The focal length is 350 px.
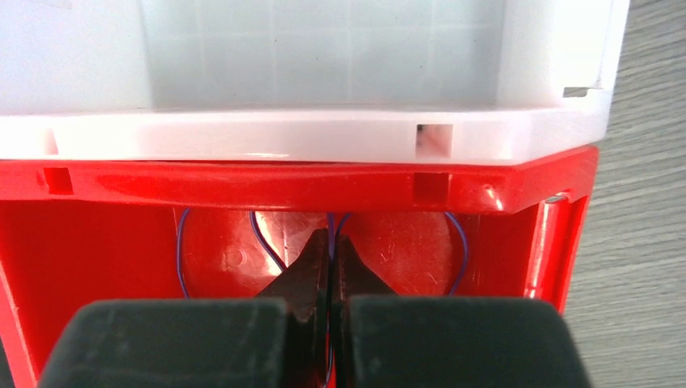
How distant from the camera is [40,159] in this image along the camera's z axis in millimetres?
86

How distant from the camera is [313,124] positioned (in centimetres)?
7.5

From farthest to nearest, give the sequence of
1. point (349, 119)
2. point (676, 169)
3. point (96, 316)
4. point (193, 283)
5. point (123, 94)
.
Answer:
point (193, 283) > point (123, 94) > point (676, 169) > point (349, 119) > point (96, 316)

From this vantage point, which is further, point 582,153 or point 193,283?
point 193,283

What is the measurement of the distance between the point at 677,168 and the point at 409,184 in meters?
0.134

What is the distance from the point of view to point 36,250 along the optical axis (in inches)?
4.07

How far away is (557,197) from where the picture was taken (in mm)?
98

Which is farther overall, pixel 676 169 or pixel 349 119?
pixel 676 169

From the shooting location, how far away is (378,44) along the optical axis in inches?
5.46

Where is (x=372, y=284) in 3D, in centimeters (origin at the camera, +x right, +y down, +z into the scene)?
(0.9, 2.2, 8.9)

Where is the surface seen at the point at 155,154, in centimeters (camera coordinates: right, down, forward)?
(-4.2, -1.0, 8.0)

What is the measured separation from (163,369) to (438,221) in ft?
0.439

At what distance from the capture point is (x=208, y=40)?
0.483 feet

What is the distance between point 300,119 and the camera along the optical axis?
0.075 meters

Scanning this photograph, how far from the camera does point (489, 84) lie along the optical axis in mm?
136

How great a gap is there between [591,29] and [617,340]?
143 millimetres

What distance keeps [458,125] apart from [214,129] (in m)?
0.052

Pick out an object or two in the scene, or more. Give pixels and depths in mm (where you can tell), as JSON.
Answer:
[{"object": "red bin", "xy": [243, 186], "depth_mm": 78}, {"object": "thin cable", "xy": [179, 255]}]
